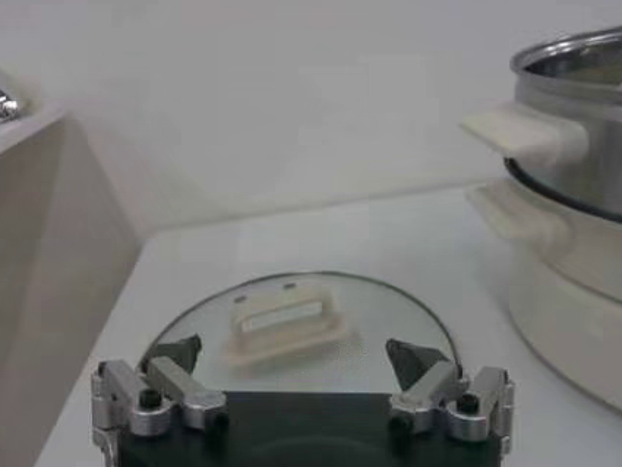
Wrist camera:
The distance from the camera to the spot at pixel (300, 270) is 55.7 cm.
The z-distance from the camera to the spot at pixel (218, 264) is 59.3 cm.
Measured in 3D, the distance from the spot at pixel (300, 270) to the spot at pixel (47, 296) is 44.9 cm.
